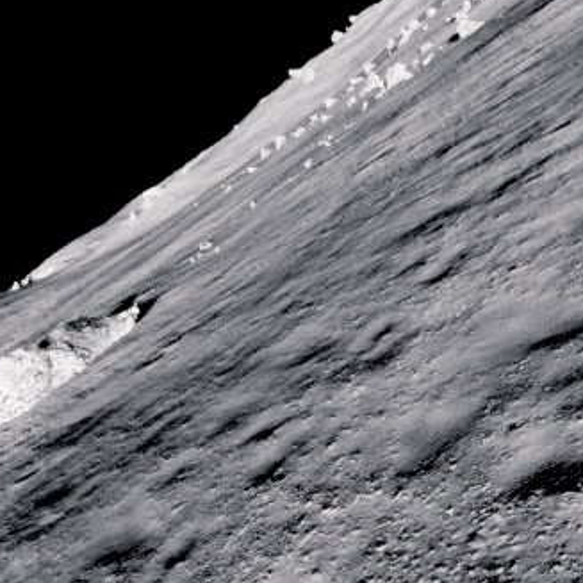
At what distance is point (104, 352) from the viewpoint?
73.5ft

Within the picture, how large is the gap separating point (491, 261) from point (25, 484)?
1088 centimetres

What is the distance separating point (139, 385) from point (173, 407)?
3.54 meters

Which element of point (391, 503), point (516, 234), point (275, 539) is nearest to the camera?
point (391, 503)

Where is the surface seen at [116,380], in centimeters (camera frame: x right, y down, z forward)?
(-530, 265, 1665)

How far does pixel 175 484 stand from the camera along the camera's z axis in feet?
26.8

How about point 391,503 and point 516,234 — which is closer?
point 391,503

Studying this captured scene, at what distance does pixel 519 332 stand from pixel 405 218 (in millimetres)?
6434

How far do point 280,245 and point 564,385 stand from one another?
46.5 ft

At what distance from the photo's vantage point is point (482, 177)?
11981mm

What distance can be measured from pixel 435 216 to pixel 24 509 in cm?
1010

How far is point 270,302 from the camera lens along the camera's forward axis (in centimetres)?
1377

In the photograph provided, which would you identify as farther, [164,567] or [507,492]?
[164,567]

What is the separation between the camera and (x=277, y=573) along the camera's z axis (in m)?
5.37

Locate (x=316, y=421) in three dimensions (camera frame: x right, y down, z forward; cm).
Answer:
(25, 162, 747)

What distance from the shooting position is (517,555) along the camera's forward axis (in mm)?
4264

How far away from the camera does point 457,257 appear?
9.42 meters

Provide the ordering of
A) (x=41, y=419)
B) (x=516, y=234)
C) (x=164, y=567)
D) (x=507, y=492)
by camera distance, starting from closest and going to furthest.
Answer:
(x=507, y=492) → (x=164, y=567) → (x=516, y=234) → (x=41, y=419)

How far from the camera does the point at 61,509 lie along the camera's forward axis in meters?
9.89

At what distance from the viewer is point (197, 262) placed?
2971cm

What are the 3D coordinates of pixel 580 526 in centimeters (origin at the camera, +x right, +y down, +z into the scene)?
(184, 153, 421)

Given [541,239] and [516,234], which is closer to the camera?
[541,239]

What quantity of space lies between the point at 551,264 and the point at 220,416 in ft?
17.4
